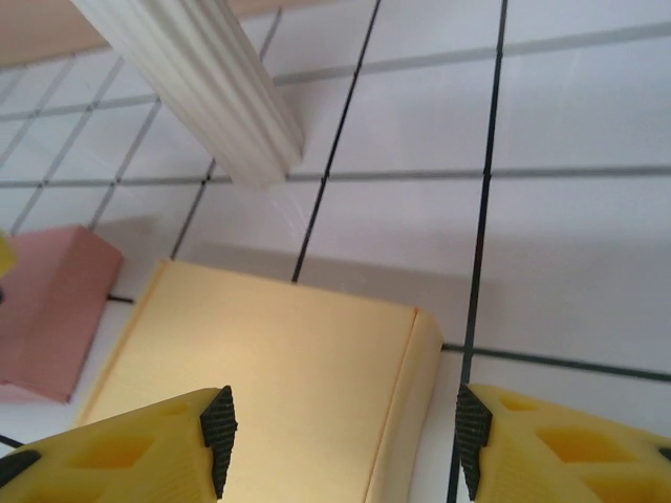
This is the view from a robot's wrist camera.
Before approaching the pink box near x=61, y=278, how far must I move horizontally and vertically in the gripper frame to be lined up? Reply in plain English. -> The alignment correction needed for the pink box near x=61, y=278 in the gripper frame is 173 mm left and 54 mm down.
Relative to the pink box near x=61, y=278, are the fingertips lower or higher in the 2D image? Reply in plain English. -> The fingertips are lower in the 2D image.
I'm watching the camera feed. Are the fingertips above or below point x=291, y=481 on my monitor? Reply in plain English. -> In the photo, the fingertips are above point x=291, y=481.
